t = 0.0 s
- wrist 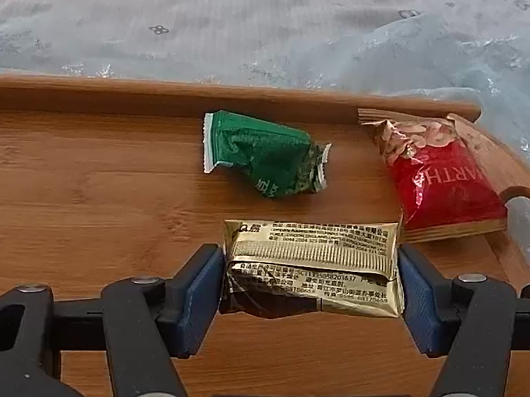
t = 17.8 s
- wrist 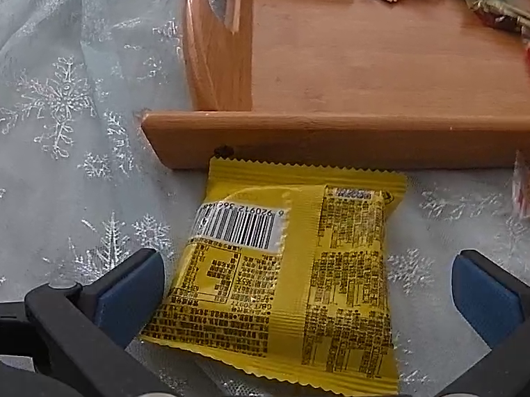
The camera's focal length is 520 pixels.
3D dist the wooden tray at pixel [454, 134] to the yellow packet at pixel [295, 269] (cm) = 9.4
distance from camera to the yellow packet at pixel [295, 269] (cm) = 15.6
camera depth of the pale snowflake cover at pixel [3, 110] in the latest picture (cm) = 22.2
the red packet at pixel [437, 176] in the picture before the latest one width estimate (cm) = 4.7
